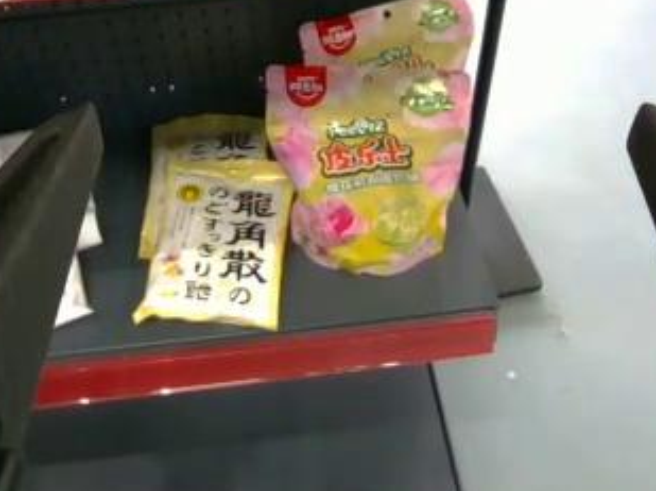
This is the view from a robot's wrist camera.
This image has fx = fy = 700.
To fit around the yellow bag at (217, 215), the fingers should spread 0.123 meters.
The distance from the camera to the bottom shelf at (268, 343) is 0.636 meters.
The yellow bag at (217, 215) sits 0.699 meters from the camera.
